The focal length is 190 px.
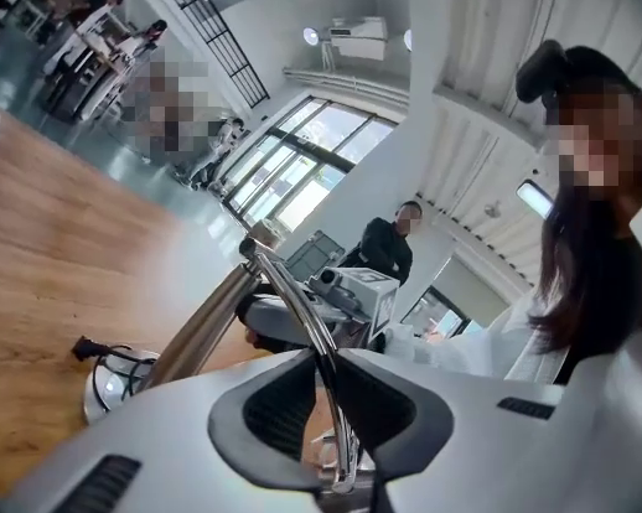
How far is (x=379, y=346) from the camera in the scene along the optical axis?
0.25 meters

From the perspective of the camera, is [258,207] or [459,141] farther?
[258,207]

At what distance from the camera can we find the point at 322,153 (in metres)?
4.32

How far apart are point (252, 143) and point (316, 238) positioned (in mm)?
4152

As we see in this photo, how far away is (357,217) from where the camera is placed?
3311 millimetres

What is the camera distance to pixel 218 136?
3057 millimetres

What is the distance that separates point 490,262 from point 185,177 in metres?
5.73

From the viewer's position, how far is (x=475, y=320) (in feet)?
8.55

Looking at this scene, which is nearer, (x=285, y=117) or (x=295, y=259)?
(x=295, y=259)

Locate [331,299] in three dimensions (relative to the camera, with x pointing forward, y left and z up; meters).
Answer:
(0.220, -0.013, -0.051)

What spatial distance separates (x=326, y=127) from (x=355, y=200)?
284.7cm

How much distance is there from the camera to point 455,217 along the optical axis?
2.67 metres

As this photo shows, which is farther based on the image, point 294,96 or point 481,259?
point 294,96

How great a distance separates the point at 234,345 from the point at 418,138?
2.46 m

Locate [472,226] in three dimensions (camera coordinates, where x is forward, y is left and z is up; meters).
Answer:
(2.461, -2.393, 0.487)

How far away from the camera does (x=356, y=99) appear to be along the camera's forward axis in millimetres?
4184

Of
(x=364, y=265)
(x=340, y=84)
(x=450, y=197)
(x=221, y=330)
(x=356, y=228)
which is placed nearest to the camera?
(x=221, y=330)

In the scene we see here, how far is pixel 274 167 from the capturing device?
4684 millimetres

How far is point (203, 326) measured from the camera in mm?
121

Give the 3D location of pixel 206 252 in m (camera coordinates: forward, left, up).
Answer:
(0.714, 0.478, 0.019)

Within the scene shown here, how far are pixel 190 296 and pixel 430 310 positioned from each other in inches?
135.98

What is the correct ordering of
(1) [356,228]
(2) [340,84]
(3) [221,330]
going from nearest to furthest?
(3) [221,330] < (1) [356,228] < (2) [340,84]

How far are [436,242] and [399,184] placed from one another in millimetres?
1277
